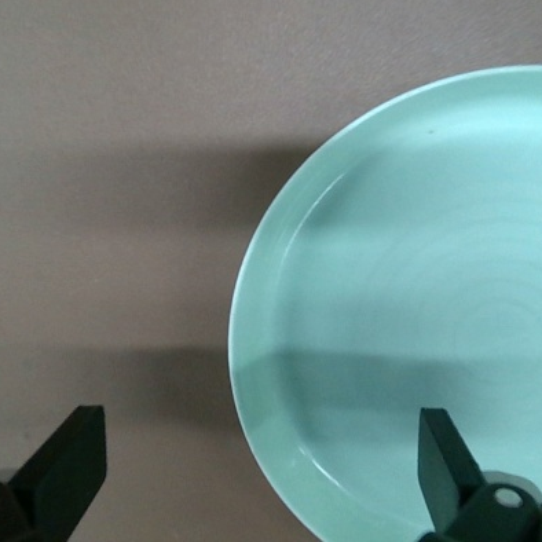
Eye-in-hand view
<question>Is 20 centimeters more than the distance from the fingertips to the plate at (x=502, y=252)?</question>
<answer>Yes.</answer>
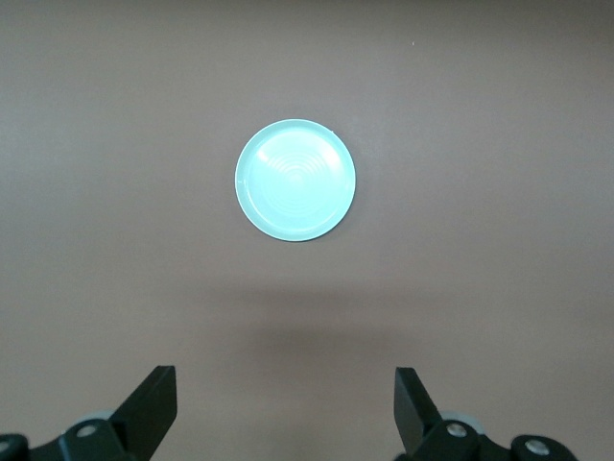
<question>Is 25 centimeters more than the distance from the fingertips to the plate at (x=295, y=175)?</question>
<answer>No.</answer>
